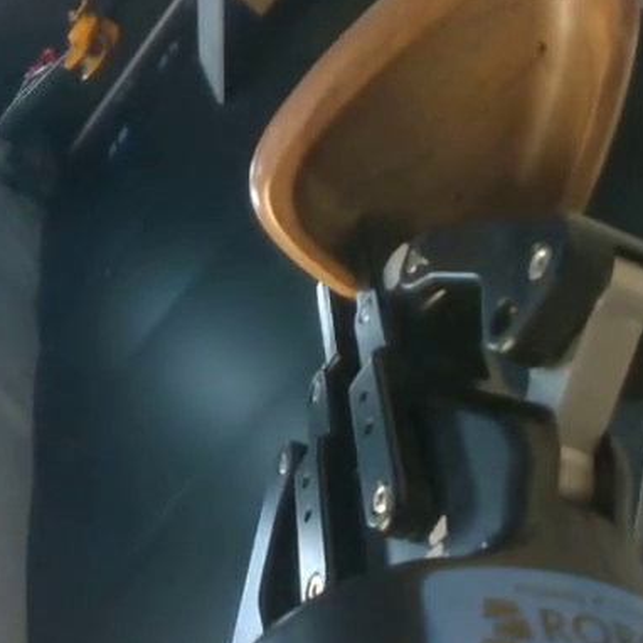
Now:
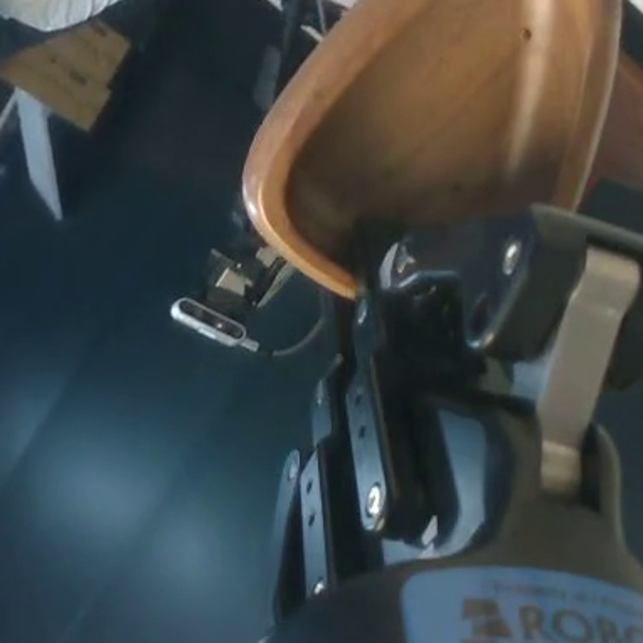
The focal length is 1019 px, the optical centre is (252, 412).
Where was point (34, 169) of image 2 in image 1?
[204, 49]
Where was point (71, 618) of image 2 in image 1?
[173, 493]
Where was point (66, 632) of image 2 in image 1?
[167, 505]
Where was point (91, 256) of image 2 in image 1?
[246, 144]
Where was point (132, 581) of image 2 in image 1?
[235, 468]
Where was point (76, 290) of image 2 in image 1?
[226, 176]
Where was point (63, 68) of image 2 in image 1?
out of view
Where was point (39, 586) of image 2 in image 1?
[148, 459]
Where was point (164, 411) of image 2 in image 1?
[292, 308]
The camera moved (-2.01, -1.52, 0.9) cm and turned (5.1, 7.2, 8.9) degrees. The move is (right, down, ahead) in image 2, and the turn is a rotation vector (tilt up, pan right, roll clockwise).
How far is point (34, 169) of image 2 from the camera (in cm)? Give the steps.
In image 1: (204, 49)
Lens distortion: small
Corrected for the turn = (204, 49) rotated by (-5.1, -7.2, -8.9) degrees = (29, 164)
Shift in x = 29 - 34 = -5 px, too small to triangulate
Depth ≈ 330.4 cm
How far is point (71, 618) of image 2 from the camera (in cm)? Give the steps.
In image 1: (173, 493)
Lens distortion: small
Corrected for the turn = (173, 493) rotated by (-5.1, -7.2, -8.9) degrees = (62, 609)
Shift in x = 62 - 71 = -9 px, too small to triangulate
Depth ≈ 219.6 cm
